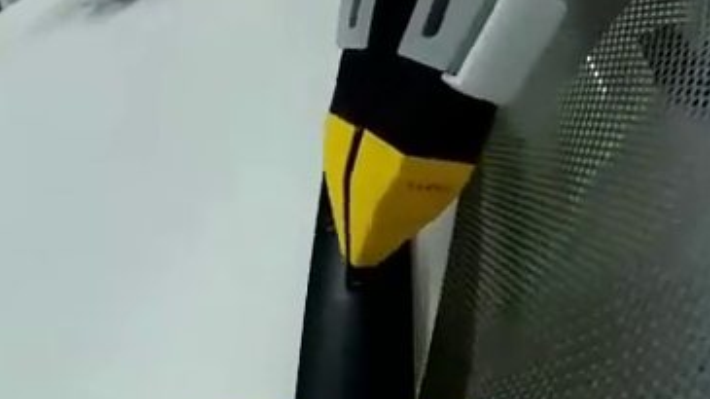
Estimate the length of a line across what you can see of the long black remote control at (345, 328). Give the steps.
Actual span ~ 3.8 cm
Opposite edges: (303, 325), (414, 333)
Span in the image = sqrt((414 - 303)**2 + (333 - 325)**2) = 111 px
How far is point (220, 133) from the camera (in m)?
0.226
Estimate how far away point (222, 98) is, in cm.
25.2
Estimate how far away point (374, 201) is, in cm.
11.5
